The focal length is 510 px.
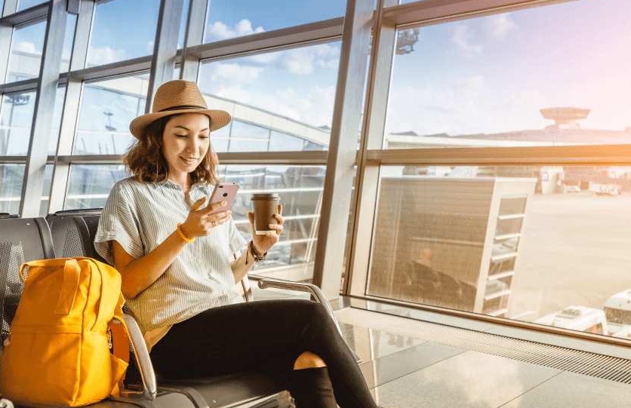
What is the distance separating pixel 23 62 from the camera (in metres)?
8.01

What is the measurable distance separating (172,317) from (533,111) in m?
3.17

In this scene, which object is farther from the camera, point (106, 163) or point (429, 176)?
point (106, 163)

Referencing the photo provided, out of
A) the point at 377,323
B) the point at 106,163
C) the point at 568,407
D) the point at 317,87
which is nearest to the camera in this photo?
the point at 568,407

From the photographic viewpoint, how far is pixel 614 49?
3457mm

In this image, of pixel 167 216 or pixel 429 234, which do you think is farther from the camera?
pixel 429 234

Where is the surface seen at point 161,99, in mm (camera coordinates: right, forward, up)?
(-506, 1686, 341)

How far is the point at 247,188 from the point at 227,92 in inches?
43.7

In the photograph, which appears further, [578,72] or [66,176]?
[66,176]

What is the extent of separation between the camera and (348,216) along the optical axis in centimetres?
423

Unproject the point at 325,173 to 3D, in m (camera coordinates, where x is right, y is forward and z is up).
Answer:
(0.08, 4.09, 0.24)

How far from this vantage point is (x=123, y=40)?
21.7 ft

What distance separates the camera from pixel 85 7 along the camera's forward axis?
7050 mm

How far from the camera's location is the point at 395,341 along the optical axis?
315cm

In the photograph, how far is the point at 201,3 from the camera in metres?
5.58

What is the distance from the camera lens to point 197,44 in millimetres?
5528

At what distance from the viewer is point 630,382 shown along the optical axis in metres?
2.53

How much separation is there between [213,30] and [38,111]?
121 inches

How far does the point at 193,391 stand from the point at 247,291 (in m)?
0.64

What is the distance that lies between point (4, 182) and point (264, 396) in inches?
310

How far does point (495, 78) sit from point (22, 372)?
3.67 meters

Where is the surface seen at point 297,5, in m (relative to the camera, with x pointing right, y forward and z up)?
(-0.18, 4.98, 1.92)

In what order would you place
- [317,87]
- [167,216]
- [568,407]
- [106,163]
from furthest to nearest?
[106,163]
[317,87]
[568,407]
[167,216]
